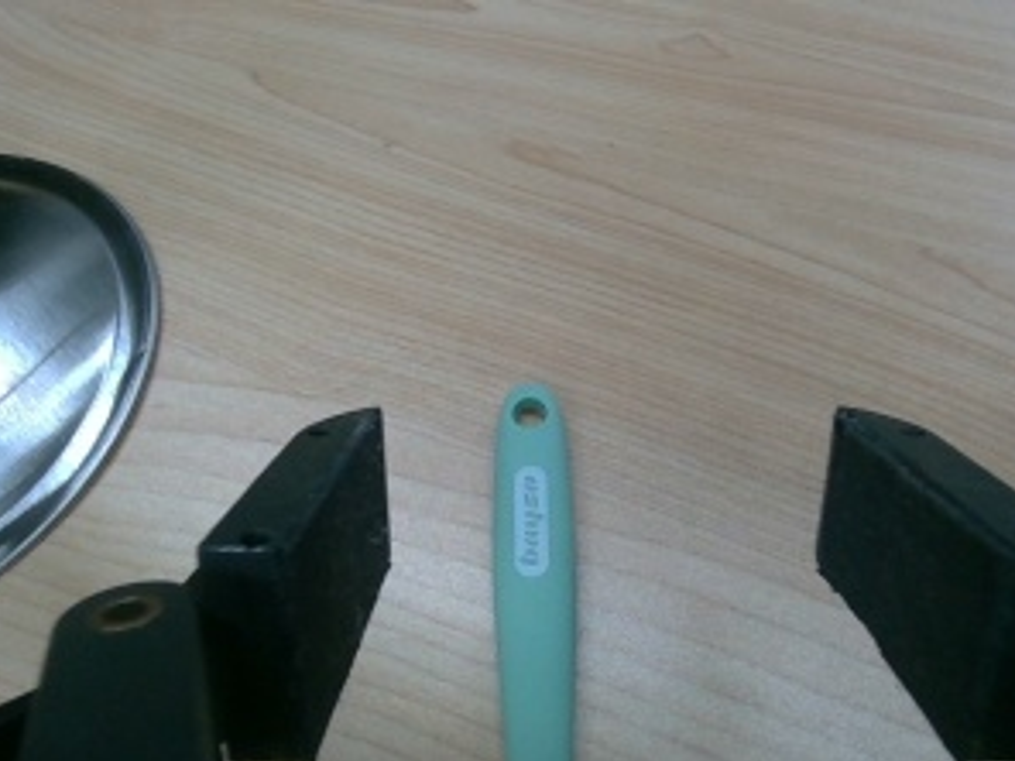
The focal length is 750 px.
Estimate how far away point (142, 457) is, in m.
0.180
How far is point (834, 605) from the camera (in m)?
0.158
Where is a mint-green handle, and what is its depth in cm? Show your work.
Position in the image: (533, 502)
Edges: (495, 603), (574, 603)
Size in the image = 574 − 495 = 79 px
True size ≈ 1.6 cm
Depth = focal length × true size ÷ size in the image = 750 × 1.6 ÷ 79 = 15.2 cm
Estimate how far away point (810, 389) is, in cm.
18.0
